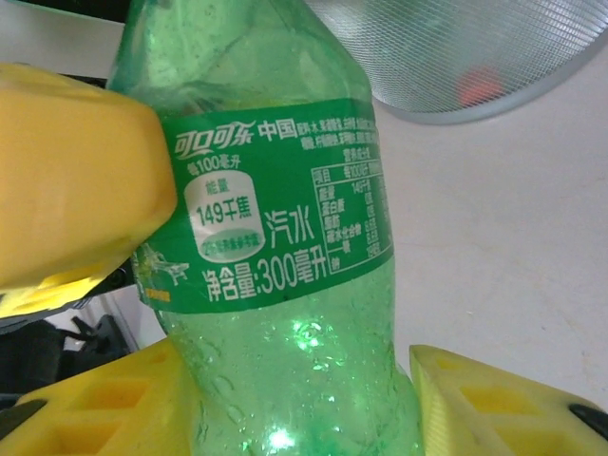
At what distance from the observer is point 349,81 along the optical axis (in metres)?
0.069

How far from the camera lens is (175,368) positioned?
0.248 ft

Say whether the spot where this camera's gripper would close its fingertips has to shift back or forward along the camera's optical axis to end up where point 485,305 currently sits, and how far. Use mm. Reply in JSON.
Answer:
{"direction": "forward", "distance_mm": 142}

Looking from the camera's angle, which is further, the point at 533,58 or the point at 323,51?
the point at 533,58

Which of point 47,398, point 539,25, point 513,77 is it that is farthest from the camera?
point 513,77

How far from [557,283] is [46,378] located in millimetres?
410

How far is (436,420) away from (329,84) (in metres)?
0.068

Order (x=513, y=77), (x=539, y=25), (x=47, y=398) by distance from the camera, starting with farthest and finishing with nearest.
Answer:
(x=513, y=77), (x=539, y=25), (x=47, y=398)

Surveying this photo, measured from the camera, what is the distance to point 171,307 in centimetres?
6.5

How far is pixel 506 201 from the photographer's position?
25.3 cm

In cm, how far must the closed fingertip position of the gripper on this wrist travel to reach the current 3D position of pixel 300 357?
3.0

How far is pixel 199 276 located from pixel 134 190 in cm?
1.7

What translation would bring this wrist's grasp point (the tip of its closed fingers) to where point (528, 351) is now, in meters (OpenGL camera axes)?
(0.129, -0.037, -0.119)

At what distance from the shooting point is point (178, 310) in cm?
6.5

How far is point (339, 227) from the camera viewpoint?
0.213 feet

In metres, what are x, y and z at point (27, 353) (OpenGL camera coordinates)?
(-0.242, -0.111, -0.325)

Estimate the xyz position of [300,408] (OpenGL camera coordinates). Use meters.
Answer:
(0.000, -0.033, -0.067)

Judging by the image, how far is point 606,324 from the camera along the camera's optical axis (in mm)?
198

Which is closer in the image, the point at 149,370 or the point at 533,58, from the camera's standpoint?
the point at 149,370

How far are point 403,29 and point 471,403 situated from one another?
22.5 cm

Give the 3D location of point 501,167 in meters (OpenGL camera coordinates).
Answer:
(0.142, 0.043, -0.265)

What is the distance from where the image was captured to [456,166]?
285mm

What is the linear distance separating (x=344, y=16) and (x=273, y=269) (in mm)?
224

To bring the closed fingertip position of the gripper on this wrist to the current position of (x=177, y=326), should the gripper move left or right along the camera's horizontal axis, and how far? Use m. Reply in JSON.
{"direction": "left", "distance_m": 0.024}

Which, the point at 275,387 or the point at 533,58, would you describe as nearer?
the point at 275,387

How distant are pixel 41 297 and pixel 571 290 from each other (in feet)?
0.820

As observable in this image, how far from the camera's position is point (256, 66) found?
2.52 inches
